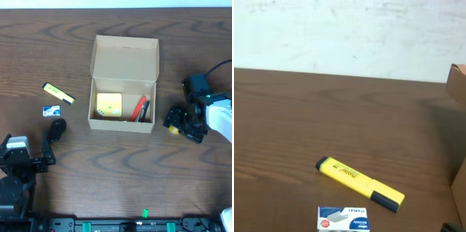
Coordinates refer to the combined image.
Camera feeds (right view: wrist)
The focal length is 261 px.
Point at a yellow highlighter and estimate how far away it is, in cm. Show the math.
Position in the image: (360, 182)
Edges: (317, 162), (400, 204)
Span in the image = sqrt((400 - 317)^2 + (204 - 162)^2) = 93 px
Actual span: about 11.4 cm
Depth = focal length * actual span / span in the image = 261 * 11.4 / 93 = 32.0 cm
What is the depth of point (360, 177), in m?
0.32
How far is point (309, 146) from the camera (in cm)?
39.1
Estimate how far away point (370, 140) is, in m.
0.41
